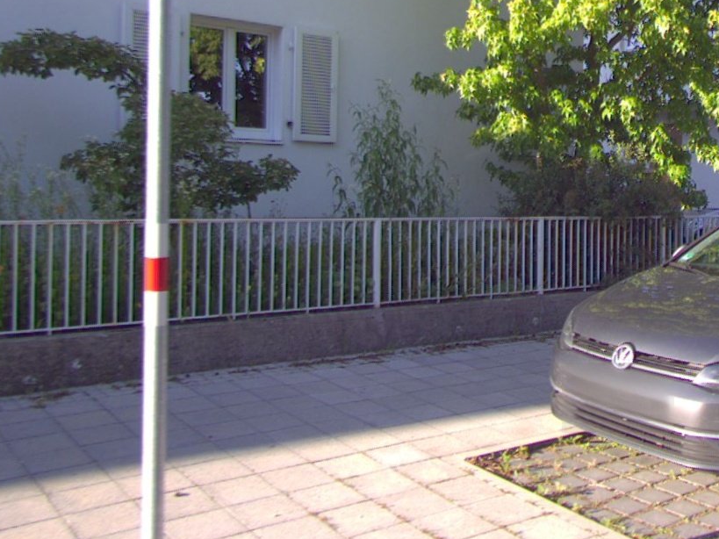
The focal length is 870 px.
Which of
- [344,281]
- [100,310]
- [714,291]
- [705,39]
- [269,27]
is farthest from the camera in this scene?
[269,27]

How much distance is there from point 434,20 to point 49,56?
4794mm

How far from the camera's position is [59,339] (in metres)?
6.22

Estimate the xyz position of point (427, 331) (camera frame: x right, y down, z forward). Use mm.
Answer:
(611, 524, 7761)

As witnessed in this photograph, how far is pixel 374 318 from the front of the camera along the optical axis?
7.48 metres

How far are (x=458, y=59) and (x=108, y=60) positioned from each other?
484 cm

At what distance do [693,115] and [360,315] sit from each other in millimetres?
4840

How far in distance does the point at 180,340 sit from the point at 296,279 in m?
1.17

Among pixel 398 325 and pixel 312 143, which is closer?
pixel 398 325

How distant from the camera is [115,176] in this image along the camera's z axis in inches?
283

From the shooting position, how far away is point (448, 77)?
9.57 metres

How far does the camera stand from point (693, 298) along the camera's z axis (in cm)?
442

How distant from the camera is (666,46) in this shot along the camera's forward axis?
29.9 feet

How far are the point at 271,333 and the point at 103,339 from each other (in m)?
1.22

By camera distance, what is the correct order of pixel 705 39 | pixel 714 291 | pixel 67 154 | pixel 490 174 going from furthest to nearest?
pixel 490 174 > pixel 705 39 > pixel 67 154 > pixel 714 291

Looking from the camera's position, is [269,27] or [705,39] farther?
[269,27]

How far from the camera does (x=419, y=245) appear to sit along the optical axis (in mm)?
8373

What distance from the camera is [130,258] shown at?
306 inches

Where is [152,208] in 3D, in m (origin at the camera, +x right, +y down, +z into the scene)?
(-1.49, -0.44, 6.73)

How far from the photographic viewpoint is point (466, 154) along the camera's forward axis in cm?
1123

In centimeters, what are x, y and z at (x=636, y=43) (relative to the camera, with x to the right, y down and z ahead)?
(302, -237, 906)

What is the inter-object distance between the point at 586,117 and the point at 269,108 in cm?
361

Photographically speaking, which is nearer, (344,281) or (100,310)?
(100,310)
